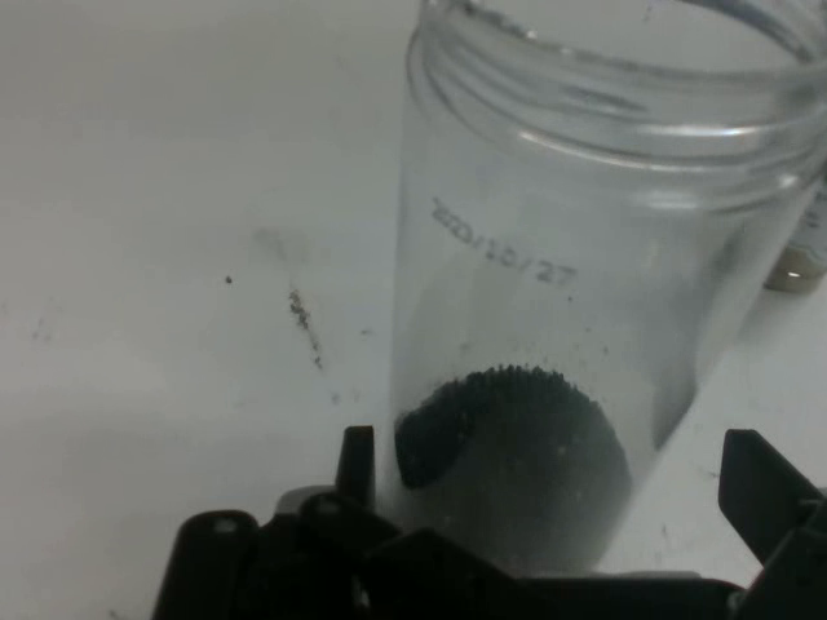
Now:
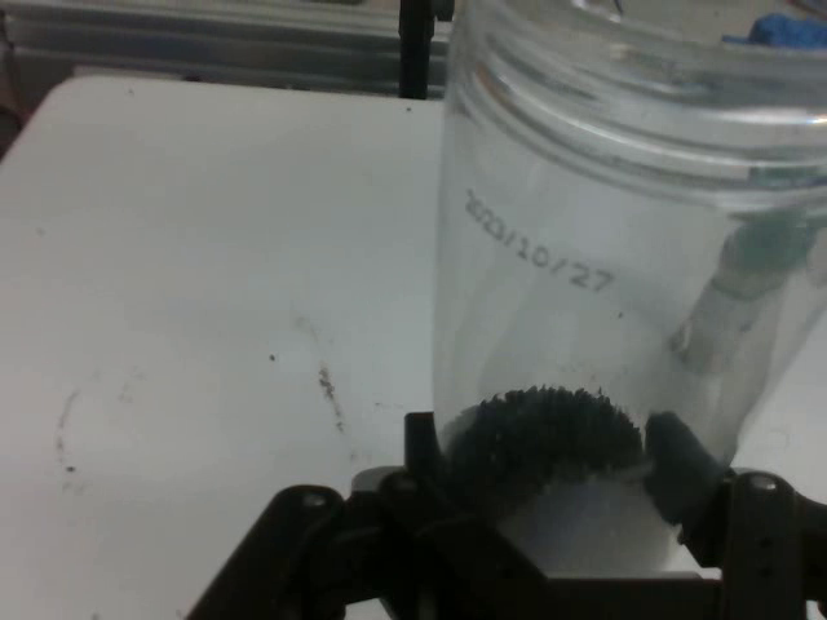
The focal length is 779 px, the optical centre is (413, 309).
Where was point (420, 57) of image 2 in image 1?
out of view
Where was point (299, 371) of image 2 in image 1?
[264, 295]
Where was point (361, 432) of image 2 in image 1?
[344, 367]
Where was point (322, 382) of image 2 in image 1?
[293, 309]
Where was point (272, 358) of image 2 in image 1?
[228, 280]
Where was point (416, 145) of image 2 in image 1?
[395, 30]
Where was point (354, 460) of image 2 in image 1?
[337, 402]
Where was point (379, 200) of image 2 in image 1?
[354, 94]
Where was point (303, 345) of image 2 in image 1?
[268, 264]
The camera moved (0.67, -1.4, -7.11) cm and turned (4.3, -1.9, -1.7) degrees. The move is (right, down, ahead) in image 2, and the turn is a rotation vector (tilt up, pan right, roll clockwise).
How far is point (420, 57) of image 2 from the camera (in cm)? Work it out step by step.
Same point in image 1: out of view, so can't triangulate
Estimated depth ≈ 65.8 cm
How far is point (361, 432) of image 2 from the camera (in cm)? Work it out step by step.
Same point in image 1: (344, 367)
Lens distortion: small
With the camera's turn undone = (344, 367) rotated by (-4.3, 1.9, 1.7) degrees = (367, 424)
Parallax in y = 424 − 432 = -8 px, too small to triangulate
Estimated depth ≈ 35.5 cm
